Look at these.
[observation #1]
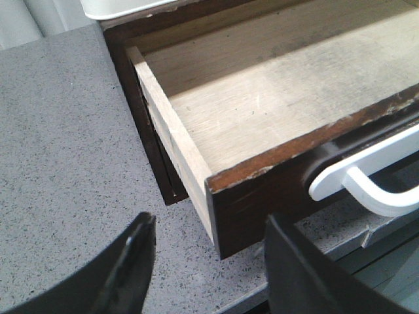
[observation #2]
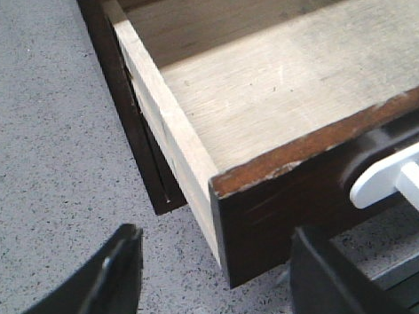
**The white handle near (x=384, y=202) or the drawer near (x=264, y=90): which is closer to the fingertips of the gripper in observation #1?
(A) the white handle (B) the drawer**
A

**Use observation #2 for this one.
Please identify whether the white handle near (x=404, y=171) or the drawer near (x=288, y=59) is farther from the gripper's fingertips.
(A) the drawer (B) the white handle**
A

